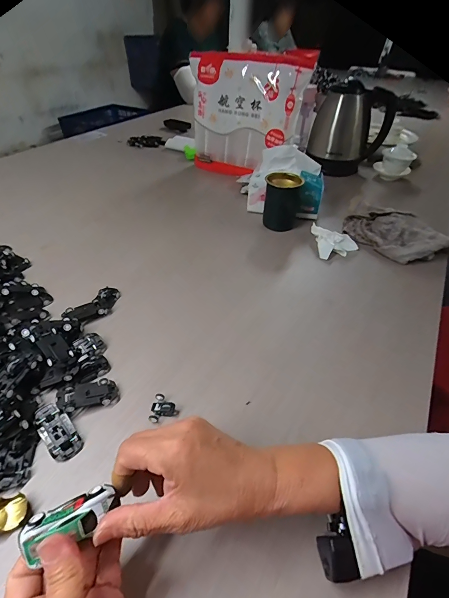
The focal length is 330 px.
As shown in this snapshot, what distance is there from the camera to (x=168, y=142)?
108.8cm

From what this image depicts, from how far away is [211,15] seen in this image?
1.48m

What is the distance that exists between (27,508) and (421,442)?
0.37 m

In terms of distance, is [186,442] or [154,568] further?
[154,568]

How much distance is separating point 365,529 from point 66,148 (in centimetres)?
129.1

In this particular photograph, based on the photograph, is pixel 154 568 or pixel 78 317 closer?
pixel 154 568

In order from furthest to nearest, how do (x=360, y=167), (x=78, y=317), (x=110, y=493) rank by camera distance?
(x=360, y=167) > (x=78, y=317) > (x=110, y=493)

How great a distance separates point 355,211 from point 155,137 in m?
0.78

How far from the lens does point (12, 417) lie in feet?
1.10

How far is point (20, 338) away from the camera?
41.5 centimetres

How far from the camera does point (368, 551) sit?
0.831 ft

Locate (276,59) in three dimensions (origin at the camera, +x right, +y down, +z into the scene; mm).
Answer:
(118, -543, 738)

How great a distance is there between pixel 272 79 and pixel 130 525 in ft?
2.87

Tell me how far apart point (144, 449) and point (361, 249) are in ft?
1.85

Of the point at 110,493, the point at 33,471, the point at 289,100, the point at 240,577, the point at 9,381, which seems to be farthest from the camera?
the point at 289,100

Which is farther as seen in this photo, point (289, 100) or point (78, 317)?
point (289, 100)

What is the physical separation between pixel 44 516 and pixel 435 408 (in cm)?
80.5

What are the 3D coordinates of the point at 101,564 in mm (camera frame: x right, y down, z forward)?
(-91, 198, 242)

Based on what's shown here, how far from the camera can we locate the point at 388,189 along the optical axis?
0.85 m

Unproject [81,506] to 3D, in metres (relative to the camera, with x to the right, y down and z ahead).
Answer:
(-0.101, 0.146, 0.229)

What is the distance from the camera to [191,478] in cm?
23.4

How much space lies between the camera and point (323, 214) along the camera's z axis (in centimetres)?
72.7

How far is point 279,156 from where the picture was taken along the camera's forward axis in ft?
2.26
